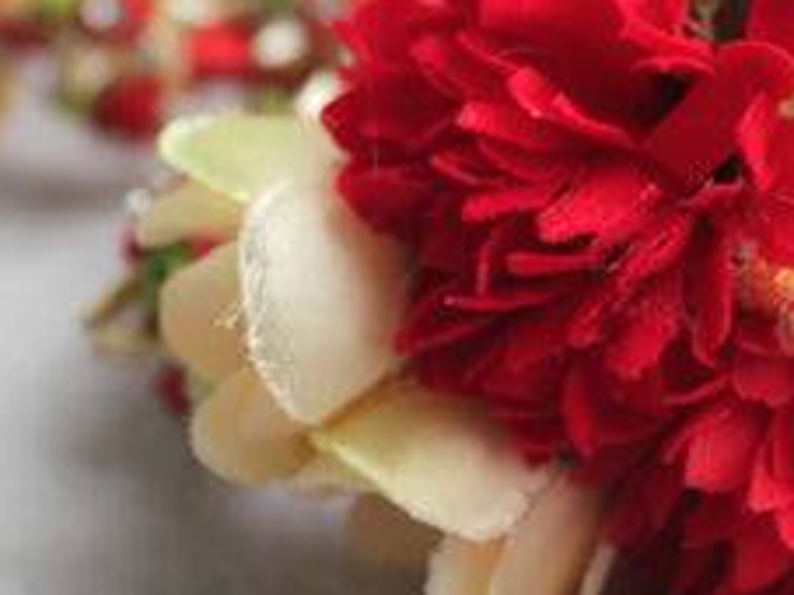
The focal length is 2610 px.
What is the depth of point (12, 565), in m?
0.23
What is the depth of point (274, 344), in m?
0.20
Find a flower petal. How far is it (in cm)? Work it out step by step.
Pixel: (320, 299)
Endpoints: (302, 180), (337, 411)
Size in the image = √((337 − 302)² + (411 − 180)²) = 234 px
True size ≈ 1.8 cm
Depth = focal length × true size / size in the image = 2610 × 1.8 / 234 = 20.1 cm
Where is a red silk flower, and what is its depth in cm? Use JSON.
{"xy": [585, 152], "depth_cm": 19.9}
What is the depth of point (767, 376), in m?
0.20
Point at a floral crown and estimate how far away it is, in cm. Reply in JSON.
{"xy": [543, 68], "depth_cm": 20.0}
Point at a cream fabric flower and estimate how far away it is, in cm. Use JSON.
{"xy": [355, 397], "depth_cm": 20.8}
